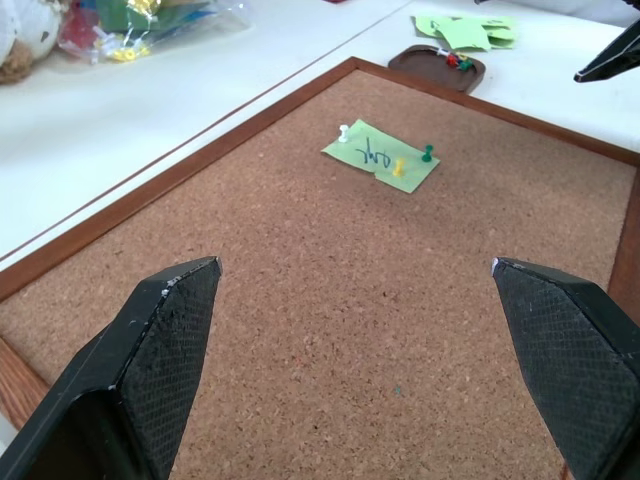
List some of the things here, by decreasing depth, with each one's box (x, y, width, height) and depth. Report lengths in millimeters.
green paper note: [480, 17, 34, 11], 506 mm
green paper note: [413, 17, 38, 21], 490 mm
green paper note: [483, 26, 33, 15], 480 mm
green paper note: [489, 37, 26, 12], 472 mm
green paper note: [439, 18, 52, 32], 471 mm
brown wooden tray: [388, 45, 98, 48], 411 mm
clear plastic bag: [58, 0, 192, 63], 372 mm
white plush toy: [0, 0, 66, 84], 314 mm
green paper note: [322, 119, 117, 74], 308 mm
yellow push pin: [393, 158, 12, 19], 291 mm
cork board: [0, 71, 636, 409], 203 mm

